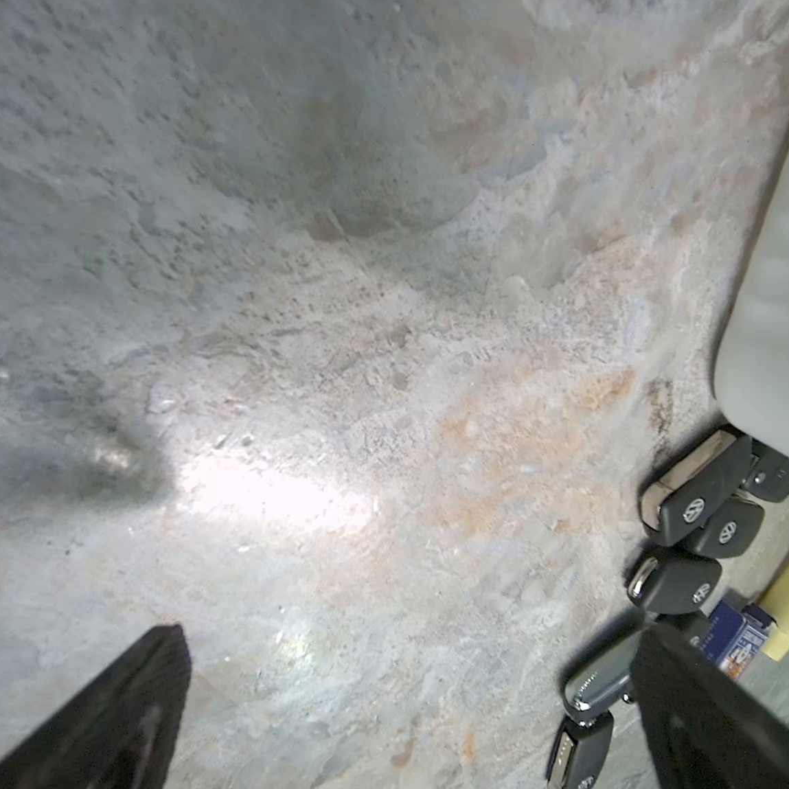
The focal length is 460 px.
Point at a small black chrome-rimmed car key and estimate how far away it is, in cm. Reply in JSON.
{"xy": [581, 744], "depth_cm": 26.1}
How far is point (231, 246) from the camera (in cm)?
10.3
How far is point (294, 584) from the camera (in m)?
0.145
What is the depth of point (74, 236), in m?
0.090
